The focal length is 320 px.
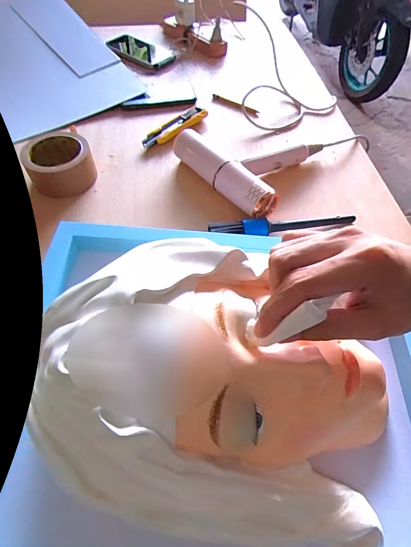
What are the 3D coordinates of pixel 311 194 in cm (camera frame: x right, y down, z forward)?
(16.5, -12.2, 49.3)

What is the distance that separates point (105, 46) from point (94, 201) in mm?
440

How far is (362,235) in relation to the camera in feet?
0.645

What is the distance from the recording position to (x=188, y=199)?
510 mm

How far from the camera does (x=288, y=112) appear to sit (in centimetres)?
62.6

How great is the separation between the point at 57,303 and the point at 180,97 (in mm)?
595

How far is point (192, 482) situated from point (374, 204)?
1.510 ft

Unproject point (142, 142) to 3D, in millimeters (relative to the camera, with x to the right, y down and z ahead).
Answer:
(-110, -228, 553)

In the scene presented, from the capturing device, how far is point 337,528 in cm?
22.8

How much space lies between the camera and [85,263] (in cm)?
39.9

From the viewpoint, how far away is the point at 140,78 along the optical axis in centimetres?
67.4

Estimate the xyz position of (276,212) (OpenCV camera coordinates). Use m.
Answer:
(0.106, -0.091, 0.474)

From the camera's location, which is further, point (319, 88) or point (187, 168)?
point (319, 88)

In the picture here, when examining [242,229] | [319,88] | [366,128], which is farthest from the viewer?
[366,128]

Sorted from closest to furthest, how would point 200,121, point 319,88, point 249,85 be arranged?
point 200,121
point 319,88
point 249,85

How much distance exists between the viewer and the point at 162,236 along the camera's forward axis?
0.399 meters

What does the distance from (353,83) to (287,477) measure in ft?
7.638

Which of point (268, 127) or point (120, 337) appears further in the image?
point (268, 127)

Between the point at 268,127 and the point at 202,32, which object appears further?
the point at 202,32

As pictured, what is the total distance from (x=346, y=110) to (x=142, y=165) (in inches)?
76.22

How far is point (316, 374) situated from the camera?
21.4cm

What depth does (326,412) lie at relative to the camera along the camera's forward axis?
229 mm

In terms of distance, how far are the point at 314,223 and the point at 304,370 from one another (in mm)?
294
